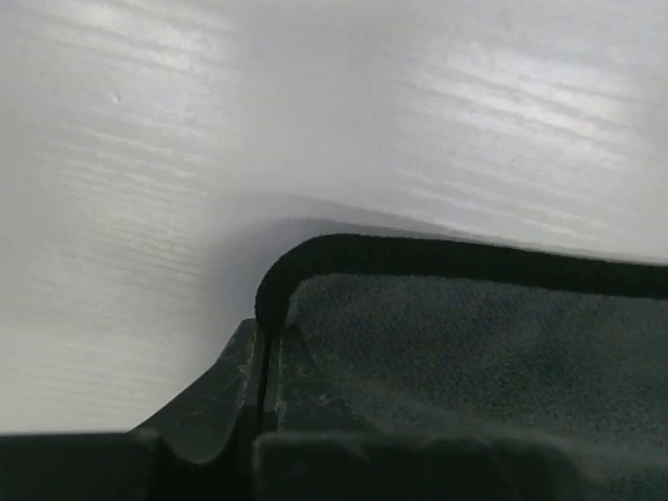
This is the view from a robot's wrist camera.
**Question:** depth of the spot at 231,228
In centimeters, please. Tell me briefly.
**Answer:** It's roughly 15.1cm from the lens.

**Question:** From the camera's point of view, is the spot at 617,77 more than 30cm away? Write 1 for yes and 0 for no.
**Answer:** 0

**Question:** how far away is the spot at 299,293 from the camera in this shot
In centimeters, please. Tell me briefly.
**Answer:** 15.5cm.

